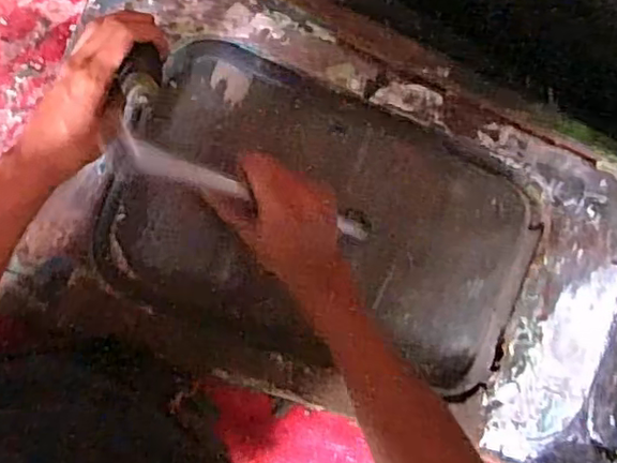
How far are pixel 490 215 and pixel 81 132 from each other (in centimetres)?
44.8

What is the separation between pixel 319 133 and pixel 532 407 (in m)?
0.39

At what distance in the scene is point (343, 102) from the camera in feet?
2.16

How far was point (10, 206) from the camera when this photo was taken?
45.6 centimetres

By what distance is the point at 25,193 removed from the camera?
466 mm

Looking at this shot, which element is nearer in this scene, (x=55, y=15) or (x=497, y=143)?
(x=55, y=15)

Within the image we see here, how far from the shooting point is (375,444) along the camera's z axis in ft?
1.73

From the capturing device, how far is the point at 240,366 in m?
0.66

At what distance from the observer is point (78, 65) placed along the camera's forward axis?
482 mm

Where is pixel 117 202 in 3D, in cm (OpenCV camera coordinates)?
(-18.0, -2.8, 61.0)

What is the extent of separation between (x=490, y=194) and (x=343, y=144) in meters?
0.18

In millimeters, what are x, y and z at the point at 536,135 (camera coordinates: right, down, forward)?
(246, -106, 730)

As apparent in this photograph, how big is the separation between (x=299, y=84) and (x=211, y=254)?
0.19 meters

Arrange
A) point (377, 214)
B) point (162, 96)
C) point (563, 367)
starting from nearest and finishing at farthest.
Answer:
point (162, 96), point (377, 214), point (563, 367)

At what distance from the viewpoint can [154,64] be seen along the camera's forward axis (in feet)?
1.66

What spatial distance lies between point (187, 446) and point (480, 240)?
0.37m

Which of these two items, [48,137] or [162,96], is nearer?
[48,137]

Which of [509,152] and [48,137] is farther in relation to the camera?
[509,152]

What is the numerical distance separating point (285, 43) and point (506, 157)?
0.883 feet

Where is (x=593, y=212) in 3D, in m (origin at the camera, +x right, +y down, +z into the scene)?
(0.317, -0.023, 0.762)

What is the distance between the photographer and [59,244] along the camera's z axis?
592 millimetres

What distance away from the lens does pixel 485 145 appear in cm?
70.8

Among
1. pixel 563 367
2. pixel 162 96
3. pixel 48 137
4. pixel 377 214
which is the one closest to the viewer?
pixel 48 137
